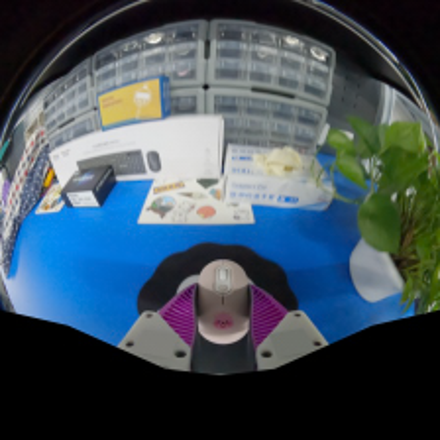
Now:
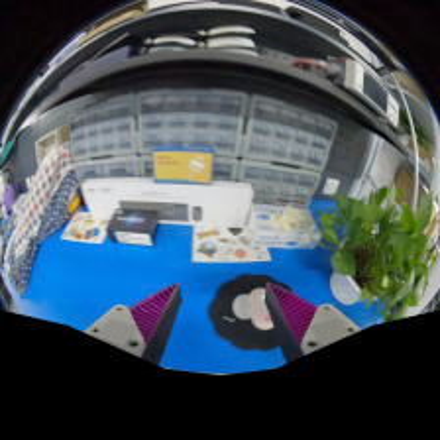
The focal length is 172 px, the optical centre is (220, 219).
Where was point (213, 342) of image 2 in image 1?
hidden
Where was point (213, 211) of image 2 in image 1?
[172, 154]
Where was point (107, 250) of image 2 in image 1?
[62, 218]
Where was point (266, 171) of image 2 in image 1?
[245, 101]
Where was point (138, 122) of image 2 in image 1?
[93, 78]
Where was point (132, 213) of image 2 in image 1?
[86, 172]
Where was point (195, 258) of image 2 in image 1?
[142, 219]
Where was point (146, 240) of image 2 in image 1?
[93, 200]
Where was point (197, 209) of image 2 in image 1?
[153, 155]
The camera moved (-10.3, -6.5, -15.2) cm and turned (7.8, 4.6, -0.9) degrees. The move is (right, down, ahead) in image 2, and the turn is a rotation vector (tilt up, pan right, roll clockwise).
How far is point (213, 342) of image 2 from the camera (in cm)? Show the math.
Same point in image 1: hidden, so can't triangulate
Depth ~ 27.7 cm
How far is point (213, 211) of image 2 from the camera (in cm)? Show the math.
Same point in image 1: (172, 154)
Lens distortion: too large to triangulate
Depth ~ 49.2 cm
